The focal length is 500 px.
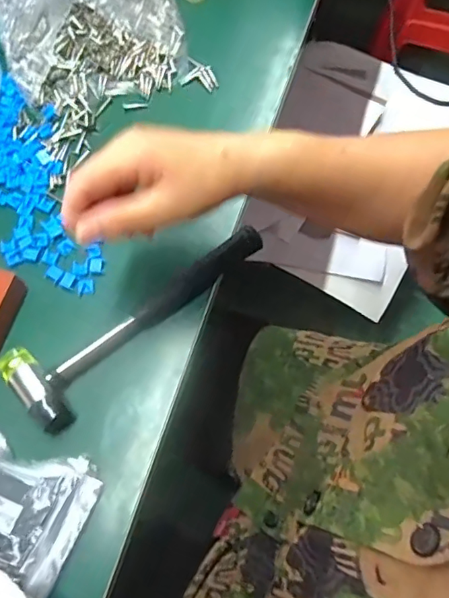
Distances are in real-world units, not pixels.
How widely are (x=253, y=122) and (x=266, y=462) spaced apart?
1.150 ft

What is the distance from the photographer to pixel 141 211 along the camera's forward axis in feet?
1.086

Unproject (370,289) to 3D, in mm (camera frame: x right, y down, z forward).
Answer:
(282, -19, 1002)

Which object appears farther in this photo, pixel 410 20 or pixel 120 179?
pixel 410 20

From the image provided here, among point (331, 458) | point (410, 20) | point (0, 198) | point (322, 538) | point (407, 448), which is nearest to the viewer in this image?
point (407, 448)

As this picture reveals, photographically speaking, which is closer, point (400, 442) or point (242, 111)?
point (400, 442)

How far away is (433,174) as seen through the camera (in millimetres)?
397

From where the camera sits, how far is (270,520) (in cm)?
49.4

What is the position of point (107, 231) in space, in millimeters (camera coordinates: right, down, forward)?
(-79, -46, 336)

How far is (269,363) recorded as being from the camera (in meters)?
0.562

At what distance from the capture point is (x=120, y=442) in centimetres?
39.6

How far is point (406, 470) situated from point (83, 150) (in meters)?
0.409

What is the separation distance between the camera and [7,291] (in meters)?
0.423

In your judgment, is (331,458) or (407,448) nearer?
(407,448)

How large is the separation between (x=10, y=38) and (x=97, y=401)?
422 millimetres

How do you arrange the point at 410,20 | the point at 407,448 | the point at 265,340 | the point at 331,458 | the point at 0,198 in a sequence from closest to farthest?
the point at 407,448 < the point at 331,458 < the point at 0,198 < the point at 265,340 < the point at 410,20

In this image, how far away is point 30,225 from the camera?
18.62 inches

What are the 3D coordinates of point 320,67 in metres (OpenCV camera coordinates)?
(0.204, -0.502, 1.110)

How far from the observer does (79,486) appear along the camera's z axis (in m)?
0.373

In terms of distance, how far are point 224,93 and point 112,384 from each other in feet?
1.067

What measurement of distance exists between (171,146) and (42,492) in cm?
26.7

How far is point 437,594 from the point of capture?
0.818 feet

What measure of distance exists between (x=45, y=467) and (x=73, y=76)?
0.405 meters
